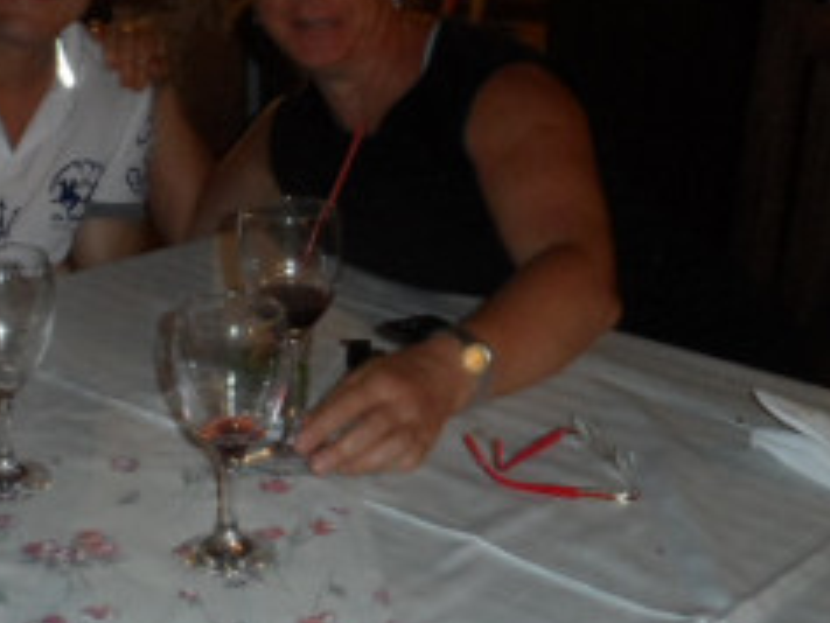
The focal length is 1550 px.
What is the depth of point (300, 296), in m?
1.21
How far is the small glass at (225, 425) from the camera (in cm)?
110.5
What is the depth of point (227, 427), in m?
1.06
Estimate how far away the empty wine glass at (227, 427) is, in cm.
110.5
